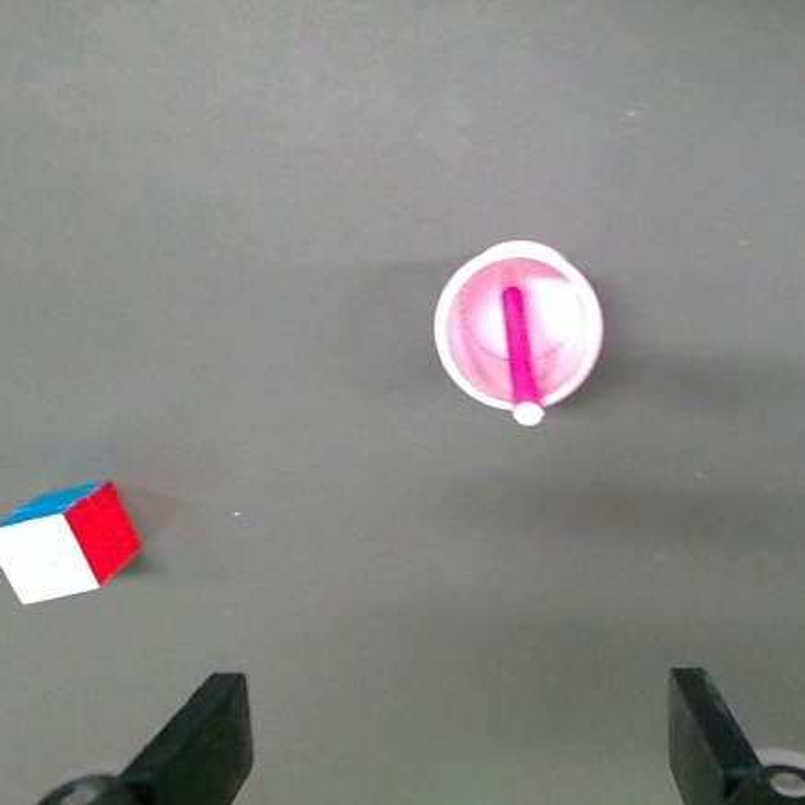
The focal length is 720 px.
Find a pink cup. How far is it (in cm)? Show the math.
Location: (520, 350)
Edge pixels: (459, 269), (578, 388)
Apparent size = √((578 - 459)² + (388 - 269)²) = 168 px
Physical size ≈ 9.2 cm
Depth = focal length × physical size / apparent size = 720 × 9.2 / 168 = 39.4 cm
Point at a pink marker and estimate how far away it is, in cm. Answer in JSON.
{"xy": [524, 387], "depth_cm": 39.6}
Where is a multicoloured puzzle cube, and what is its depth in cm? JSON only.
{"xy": [60, 548], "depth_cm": 49.1}
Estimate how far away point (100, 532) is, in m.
0.52
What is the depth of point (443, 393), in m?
0.51
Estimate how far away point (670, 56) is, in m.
0.43
